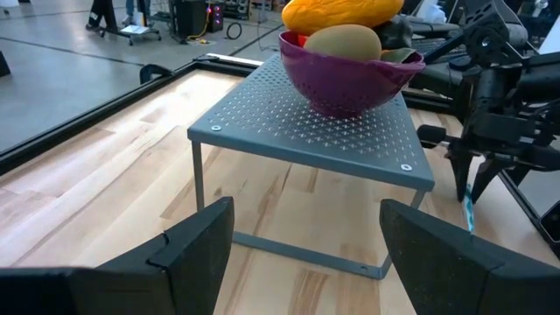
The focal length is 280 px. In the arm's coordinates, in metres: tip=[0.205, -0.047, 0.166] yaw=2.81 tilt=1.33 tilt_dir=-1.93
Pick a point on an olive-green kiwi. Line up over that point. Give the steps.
Olive-green kiwi: pixel (342, 44)
Where the gripper would land: below the image
Error right in the image ≈ 0.039 m
Error up in the image ≈ 0.182 m
Image right, in the arm's axes = (cos(yaw), sin(yaw)) = (cos(2.81), sin(2.81)) = (-0.946, 0.326)
Image up, in the arm's axes = (-sin(yaw), cos(yaw)) = (-0.326, -0.946)
Move = error right · image right + error up · image up = 0.039 · (-0.946, 0.326) + 0.182 · (-0.326, -0.946) = (-0.096, -0.159) m
Goal = tip + move = (0.205, -0.047) + (-0.096, -0.159) = (0.109, -0.206) m
Distance to move = √((-0.096)² + (-0.159)²) = 0.186 m
Lined up to begin with (within 0.02 m)? 0.186 ≥ 0.02, so no
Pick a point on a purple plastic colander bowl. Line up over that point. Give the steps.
Purple plastic colander bowl: pixel (348, 78)
Where the gripper would land: below the image
Error right in the image ≈ 0.048 m
Error up in the image ≈ 0.167 m
Image right, in the arm's axes = (cos(yaw), sin(yaw)) = (cos(2.81), sin(2.81)) = (-0.946, 0.326)
Image up, in the arm's axes = (-sin(yaw), cos(yaw)) = (-0.326, -0.946)
Move = error right · image right + error up · image up = 0.048 · (-0.946, 0.326) + 0.167 · (-0.326, -0.946) = (-0.100, -0.142) m
Goal = tip + move = (0.205, -0.047) + (-0.100, -0.142) = (0.105, -0.189) m
Distance to move = √((-0.100)² + (-0.142)²) = 0.174 m
Lined up to begin with (within 0.02 m)? 0.174 ≥ 0.02, so no
